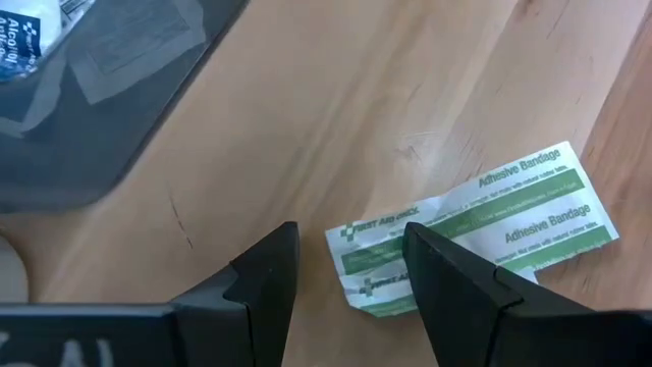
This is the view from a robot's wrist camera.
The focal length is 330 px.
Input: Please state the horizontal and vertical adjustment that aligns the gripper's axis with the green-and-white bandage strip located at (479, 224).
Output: Right by 3.8 cm and up by 0.8 cm
